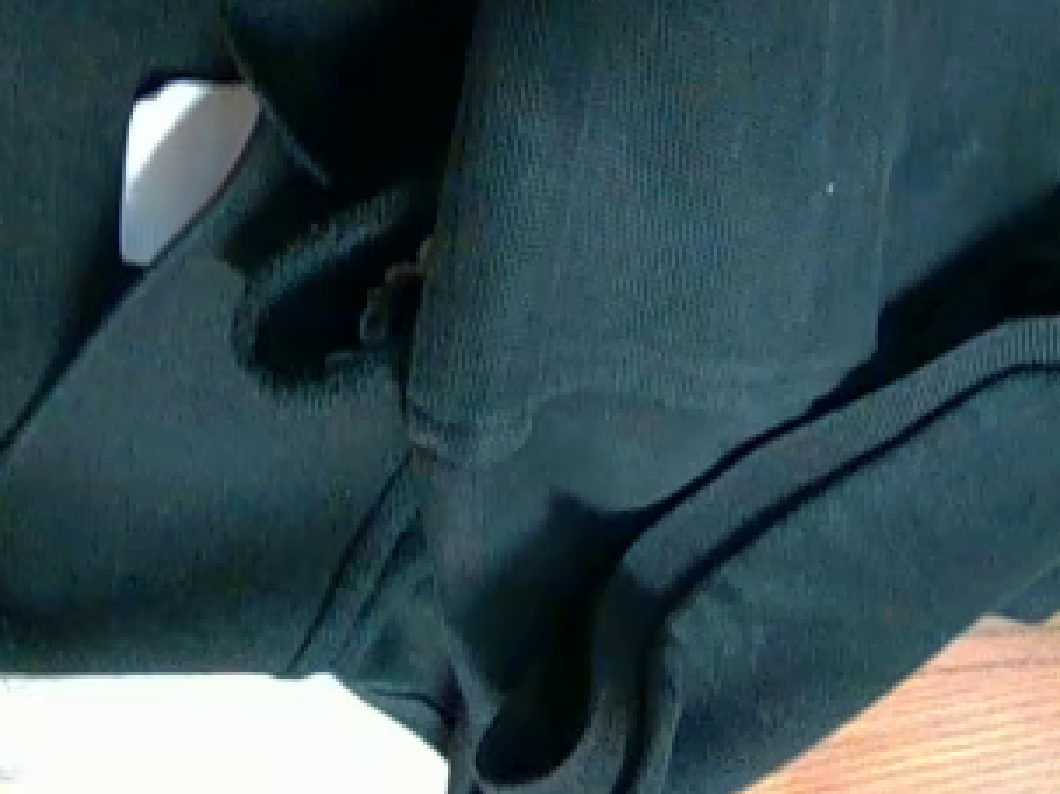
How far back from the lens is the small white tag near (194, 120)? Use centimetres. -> 17.2 cm.
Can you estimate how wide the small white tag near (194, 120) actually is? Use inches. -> 0.6 in.
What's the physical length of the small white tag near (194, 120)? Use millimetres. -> 22 mm.
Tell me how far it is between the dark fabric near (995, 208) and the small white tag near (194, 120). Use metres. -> 0.152 m.
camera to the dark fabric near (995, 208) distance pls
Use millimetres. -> 222 mm.
